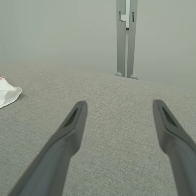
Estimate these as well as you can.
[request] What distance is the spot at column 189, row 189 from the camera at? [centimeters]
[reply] 5.9
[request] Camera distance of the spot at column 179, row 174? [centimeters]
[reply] 6.7
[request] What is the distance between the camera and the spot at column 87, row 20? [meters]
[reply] 0.708
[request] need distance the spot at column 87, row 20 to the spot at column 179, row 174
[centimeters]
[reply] 74.3
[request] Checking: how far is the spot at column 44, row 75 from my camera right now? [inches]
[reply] 18.8
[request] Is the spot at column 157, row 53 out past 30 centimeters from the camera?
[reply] Yes
